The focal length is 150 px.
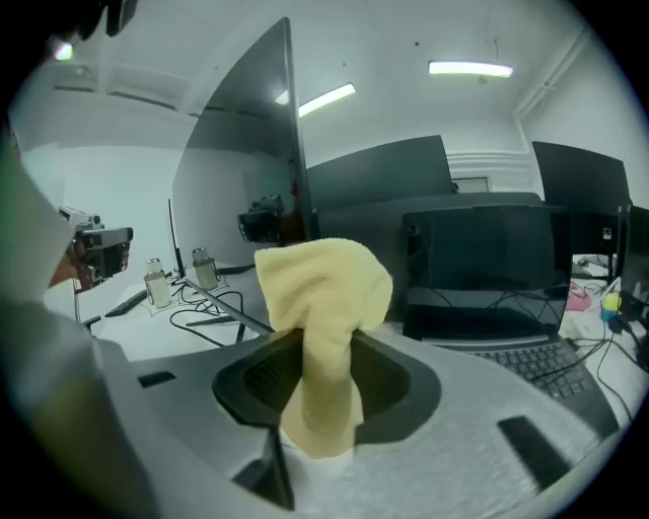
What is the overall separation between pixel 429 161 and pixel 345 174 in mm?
268

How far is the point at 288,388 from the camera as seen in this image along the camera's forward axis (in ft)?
0.268

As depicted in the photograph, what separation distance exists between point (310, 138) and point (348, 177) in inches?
150.14

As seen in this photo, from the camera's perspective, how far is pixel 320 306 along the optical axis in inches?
3.79

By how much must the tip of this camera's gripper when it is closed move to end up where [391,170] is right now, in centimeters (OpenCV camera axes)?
(20.9, -30.5, 30.2)

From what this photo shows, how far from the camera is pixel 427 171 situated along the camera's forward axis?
0.356m

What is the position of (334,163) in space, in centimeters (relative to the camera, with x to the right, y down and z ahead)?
(3.2, -32.2, 49.8)

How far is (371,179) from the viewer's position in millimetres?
450

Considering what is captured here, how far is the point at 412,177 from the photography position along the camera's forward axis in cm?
38.5

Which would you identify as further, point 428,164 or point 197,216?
point 197,216

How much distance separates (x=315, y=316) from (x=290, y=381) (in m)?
0.049

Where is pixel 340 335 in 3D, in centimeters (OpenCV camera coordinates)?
(0.9, 4.9, 8.6)

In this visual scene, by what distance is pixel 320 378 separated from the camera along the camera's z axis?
8.4 centimetres

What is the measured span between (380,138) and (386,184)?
3286mm

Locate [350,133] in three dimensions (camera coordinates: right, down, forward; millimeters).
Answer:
(562, -2683, 2858)

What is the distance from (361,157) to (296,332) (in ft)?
1.723

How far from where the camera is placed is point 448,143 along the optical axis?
197.7cm

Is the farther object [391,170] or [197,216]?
[197,216]

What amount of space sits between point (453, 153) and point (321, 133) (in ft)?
9.186

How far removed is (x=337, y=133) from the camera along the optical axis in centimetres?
298.3

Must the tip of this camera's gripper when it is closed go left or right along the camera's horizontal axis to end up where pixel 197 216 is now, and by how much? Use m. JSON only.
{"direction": "left", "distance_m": 1.928}

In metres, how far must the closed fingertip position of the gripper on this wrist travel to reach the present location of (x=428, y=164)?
0.492

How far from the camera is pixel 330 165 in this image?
508mm
